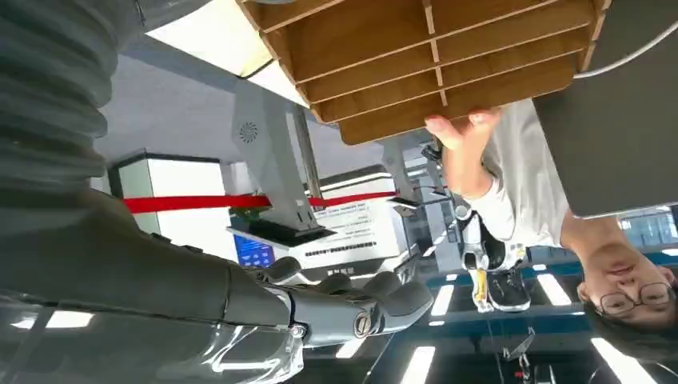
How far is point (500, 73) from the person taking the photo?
25.4 centimetres

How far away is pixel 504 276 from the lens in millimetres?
2099

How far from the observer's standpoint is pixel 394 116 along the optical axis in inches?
11.78

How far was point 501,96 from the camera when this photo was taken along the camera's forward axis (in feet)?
0.888

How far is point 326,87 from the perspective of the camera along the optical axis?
270 mm

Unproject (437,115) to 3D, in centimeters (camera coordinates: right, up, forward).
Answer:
(8.1, 6.5, 28.5)

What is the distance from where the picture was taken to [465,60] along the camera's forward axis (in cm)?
24.1

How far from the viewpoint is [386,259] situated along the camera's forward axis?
6.480 m

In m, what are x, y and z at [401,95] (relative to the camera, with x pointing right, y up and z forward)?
(0.050, 0.079, 0.276)

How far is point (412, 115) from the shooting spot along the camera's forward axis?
0.295 meters

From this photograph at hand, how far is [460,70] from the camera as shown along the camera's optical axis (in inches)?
10.26
